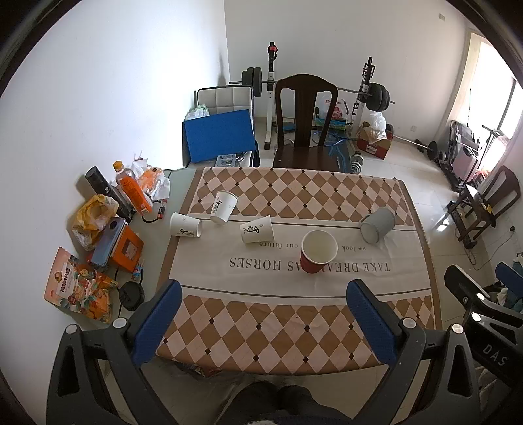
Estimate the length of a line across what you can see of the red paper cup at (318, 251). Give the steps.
Actual size ≈ 9.1 cm
Edges: (300, 251), (337, 251)
Size in the image = 337 - 300 = 37 px
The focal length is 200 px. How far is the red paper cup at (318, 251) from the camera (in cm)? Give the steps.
Depth = focal length · actual size / size in the image = 200 · 9.1 / 37 = 49.2 cm
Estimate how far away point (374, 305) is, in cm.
8.1
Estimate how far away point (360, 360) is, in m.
0.383
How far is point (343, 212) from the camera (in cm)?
64.8
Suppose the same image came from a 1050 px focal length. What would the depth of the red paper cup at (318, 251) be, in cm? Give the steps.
Depth = focal length · actual size / size in the image = 1050 · 9.1 / 37 = 258.2 cm
